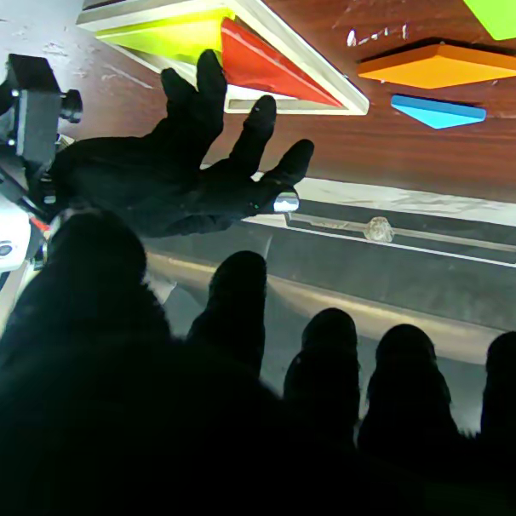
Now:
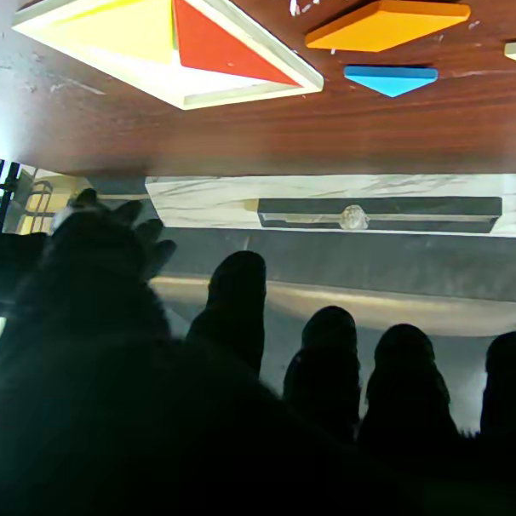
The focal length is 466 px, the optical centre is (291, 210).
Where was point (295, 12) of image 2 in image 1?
[351, 43]
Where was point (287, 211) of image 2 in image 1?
[313, 214]
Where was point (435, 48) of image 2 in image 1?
[487, 91]
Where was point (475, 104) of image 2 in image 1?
out of view
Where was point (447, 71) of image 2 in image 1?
[495, 112]
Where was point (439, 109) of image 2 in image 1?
[482, 143]
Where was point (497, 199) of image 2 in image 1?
out of view
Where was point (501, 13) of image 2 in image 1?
out of view
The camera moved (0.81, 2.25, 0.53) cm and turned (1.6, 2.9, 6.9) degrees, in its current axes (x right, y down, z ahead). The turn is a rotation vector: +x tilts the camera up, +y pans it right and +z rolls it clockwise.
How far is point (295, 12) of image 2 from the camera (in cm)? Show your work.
Same point in image 1: (351, 43)
Lens distortion: small
Without the rotation = (351, 43) rotated by (-1.6, -2.9, -6.9) degrees = (307, 54)
Shift in y = 54 - 12 = 42 px
Pixels from centre = 54 - 210 = -156 px
Depth = (focal length * move down - pixels from centre * move ahead) / shift = (466 * 2.25 - (-156) * 0.53) / 42 = (1048.5 - (-82.68)) / 42 = 1131.18 / 42 = 26.9 cm
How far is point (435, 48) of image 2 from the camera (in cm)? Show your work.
Same point in image 1: (487, 91)
Lens distortion: small
Without the rotation = (487, 91) rotated by (-1.6, -2.9, -6.9) degrees = (444, 86)
Shift in y = 86 - 48 = 38 px
Pixels from centre = 86 - 210 = -124 px
Depth = (focal length * move down - pixels from centre * move ahead) / shift = (466 * 2.25 - (-124) * 0.53) / 38 = (1048.5 - (-65.72)) / 38 = 1114.22 / 38 = 29.3 cm
